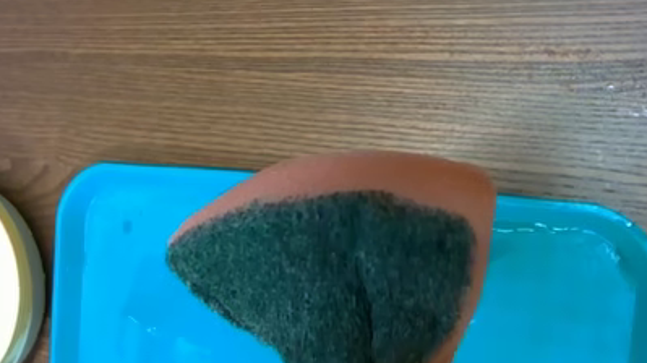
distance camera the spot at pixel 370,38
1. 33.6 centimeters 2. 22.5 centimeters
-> 1
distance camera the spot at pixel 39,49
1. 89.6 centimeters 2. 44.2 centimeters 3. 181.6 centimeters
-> 2
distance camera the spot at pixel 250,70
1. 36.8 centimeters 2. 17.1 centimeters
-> 1
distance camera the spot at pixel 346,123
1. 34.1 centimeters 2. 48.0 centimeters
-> 1
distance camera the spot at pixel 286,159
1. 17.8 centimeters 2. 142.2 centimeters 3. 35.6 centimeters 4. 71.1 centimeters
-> 3
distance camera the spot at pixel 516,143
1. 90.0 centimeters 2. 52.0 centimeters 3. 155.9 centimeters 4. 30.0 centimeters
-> 4
